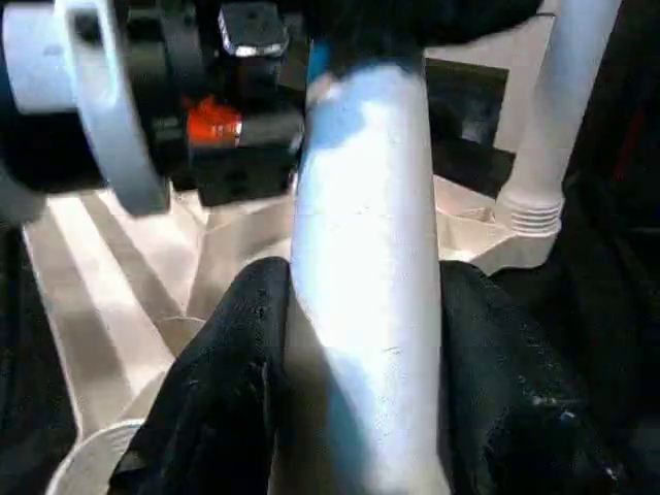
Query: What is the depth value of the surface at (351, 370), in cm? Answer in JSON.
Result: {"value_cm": 7.9}
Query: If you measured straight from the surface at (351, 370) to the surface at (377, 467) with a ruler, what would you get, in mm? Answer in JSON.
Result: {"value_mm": 18}
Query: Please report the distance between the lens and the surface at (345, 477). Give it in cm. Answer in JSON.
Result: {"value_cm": 7.4}
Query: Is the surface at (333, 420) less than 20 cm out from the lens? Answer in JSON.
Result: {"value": true}
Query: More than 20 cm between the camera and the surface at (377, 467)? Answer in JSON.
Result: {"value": false}
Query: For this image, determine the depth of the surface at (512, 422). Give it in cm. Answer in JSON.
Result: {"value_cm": 6.3}
